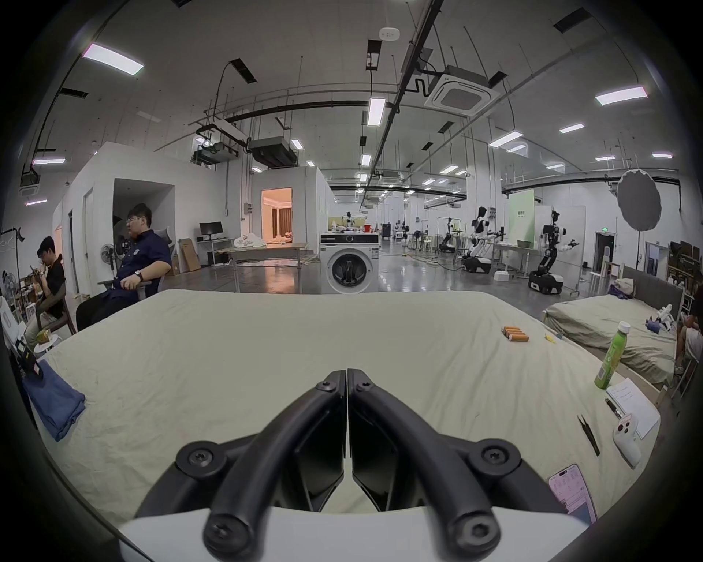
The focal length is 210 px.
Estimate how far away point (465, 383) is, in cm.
37.7
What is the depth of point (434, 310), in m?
0.80
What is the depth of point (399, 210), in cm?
744.3
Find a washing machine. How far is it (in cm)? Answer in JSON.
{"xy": [348, 254], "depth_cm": 204.4}
